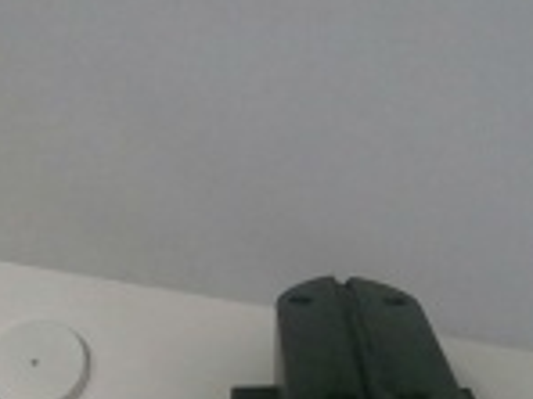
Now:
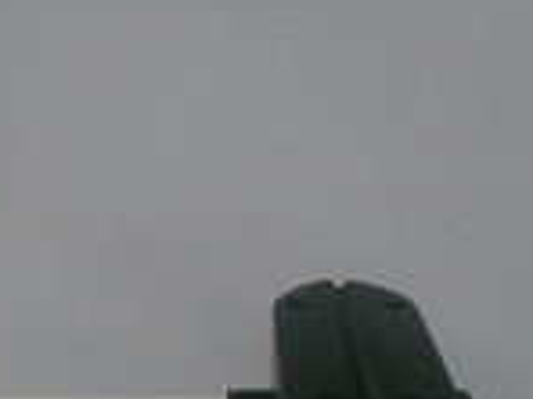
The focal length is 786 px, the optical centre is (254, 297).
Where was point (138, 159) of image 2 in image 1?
out of view
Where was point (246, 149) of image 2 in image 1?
out of view
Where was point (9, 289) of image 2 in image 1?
[425, 202]
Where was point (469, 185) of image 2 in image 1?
out of view
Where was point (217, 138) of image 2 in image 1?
out of view
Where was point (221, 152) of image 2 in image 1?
out of view
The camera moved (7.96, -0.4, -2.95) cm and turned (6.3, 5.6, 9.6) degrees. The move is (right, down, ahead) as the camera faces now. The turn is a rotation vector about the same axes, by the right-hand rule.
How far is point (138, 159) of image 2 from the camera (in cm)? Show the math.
Match in image 1: out of view, so can't triangulate
Estimated depth ~ 22.5 cm
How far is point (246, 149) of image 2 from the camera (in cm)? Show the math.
Match in image 1: out of view, so can't triangulate
Estimated depth ~ 22.7 cm
